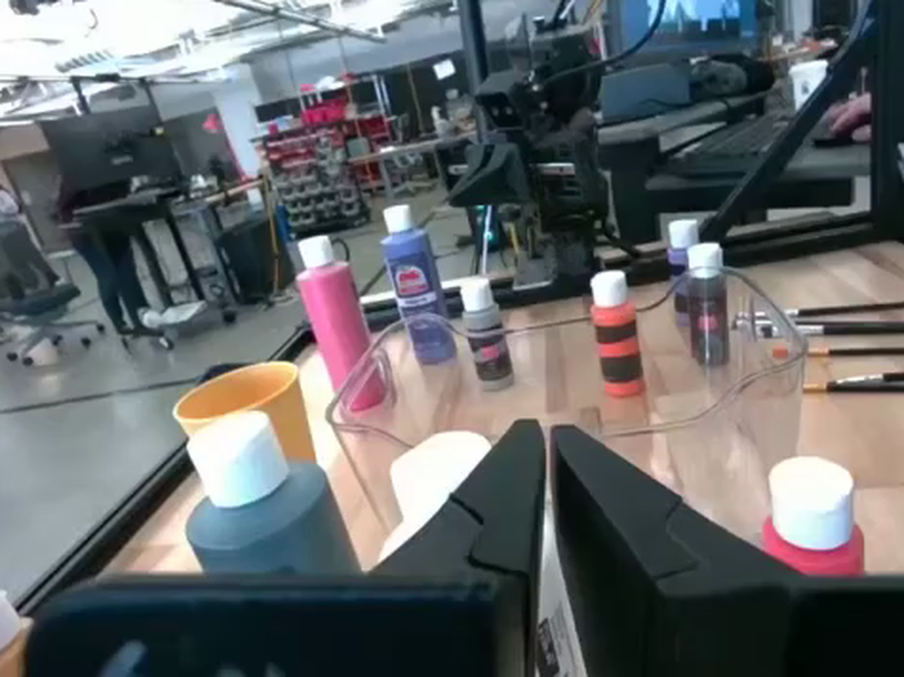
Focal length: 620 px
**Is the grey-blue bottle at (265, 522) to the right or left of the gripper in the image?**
Left.

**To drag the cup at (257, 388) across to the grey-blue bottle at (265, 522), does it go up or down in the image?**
Down.

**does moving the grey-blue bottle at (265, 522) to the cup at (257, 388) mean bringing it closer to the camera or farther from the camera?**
Farther.

